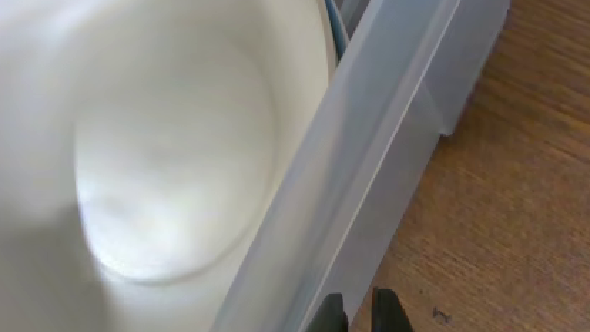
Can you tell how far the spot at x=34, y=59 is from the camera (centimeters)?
Approx. 22.6 centimeters
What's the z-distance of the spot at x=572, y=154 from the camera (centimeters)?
Approx. 16.8 centimeters
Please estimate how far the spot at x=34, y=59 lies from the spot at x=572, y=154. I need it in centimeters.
Approx. 23.9 centimeters
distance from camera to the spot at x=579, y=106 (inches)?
Approx. 6.7 inches
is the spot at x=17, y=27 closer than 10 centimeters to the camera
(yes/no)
No
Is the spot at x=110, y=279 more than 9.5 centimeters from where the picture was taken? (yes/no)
Yes
